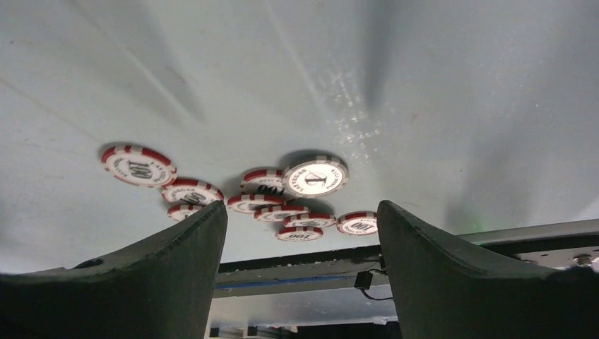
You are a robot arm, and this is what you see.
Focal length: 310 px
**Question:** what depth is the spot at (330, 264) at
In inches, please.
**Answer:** About 13.2 in.

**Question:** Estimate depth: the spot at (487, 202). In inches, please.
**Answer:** About 8.5 in.

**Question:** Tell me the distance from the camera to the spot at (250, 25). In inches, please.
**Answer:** About 4.1 in.

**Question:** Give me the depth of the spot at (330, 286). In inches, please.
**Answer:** About 16.0 in.

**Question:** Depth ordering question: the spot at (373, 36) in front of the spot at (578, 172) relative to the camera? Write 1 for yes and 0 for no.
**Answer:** 1

